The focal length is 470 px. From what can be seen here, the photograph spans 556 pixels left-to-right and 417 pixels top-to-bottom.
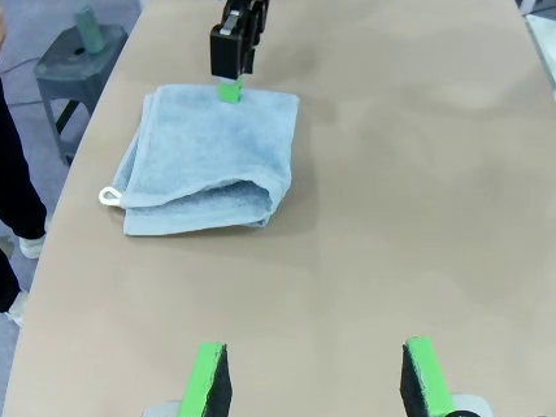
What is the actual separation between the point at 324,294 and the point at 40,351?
275 mm

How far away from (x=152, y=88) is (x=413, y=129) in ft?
1.060

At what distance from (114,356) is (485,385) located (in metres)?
0.332

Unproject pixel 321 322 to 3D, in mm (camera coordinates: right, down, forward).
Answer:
(38, 101, 407)

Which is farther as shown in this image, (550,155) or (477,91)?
(477,91)

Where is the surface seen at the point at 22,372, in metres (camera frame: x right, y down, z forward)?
(-0.245, 0.150, 0.384)

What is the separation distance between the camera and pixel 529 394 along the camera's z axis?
1.183 feet

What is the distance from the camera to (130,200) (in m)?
0.474

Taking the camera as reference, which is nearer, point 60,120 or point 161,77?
point 161,77

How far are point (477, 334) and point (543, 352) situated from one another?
0.235ft

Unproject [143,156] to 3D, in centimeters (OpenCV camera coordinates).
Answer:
(-14.9, -5.8, 50.7)

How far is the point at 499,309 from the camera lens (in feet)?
1.332

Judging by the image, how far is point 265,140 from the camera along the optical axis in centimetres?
51.5

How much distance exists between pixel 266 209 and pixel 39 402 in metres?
0.286

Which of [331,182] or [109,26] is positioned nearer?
[331,182]

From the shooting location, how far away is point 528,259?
0.433 metres

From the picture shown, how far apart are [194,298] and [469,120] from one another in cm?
37.8

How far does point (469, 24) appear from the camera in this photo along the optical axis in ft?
2.104

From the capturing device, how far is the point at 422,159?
1.646ft

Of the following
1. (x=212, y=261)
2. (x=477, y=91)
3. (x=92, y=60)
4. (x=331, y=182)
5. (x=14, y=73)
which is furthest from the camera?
(x=14, y=73)

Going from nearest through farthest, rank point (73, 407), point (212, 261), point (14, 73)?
point (73, 407) < point (212, 261) < point (14, 73)

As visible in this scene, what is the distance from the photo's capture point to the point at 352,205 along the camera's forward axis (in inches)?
18.50

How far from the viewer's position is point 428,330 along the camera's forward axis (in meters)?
0.399
